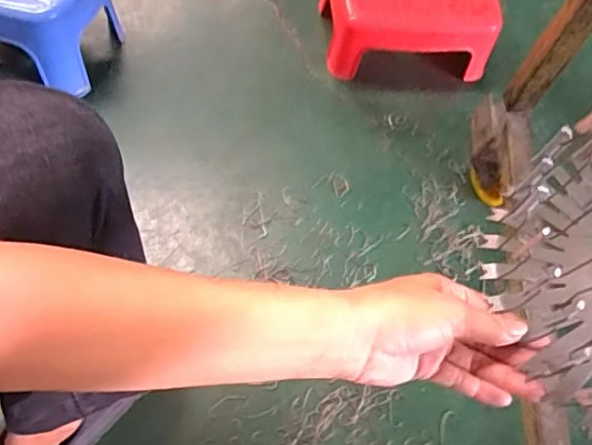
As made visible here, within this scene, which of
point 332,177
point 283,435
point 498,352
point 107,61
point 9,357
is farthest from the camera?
point 107,61

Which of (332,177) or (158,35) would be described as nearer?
(332,177)

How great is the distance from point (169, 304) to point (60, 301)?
0.055 metres

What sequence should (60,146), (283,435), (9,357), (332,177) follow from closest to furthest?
1. (9,357)
2. (60,146)
3. (283,435)
4. (332,177)

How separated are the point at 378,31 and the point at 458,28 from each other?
0.372ft

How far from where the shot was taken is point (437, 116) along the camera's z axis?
0.911 metres

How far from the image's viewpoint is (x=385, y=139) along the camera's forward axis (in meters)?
0.885

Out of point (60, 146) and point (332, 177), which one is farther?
point (332, 177)

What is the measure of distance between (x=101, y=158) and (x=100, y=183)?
0.62 inches

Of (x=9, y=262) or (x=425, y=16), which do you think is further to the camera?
(x=425, y=16)

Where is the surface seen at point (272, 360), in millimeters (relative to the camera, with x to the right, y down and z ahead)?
(-13, 75, 322)

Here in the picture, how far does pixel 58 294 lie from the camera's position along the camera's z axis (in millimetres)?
293

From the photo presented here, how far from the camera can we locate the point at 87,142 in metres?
0.356

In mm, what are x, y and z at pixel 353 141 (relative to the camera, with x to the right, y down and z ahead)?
(81, -115, 867)

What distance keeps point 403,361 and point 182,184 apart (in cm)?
52.4

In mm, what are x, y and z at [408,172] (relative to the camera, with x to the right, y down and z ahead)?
(160, -72, 872)

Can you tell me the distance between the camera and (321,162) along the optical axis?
2.764ft

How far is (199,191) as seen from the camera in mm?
811

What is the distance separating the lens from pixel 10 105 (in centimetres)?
33.3

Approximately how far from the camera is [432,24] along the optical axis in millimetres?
873

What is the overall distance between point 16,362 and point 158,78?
0.661 m

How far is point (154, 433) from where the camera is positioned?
2.204 feet

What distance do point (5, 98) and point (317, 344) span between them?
226mm
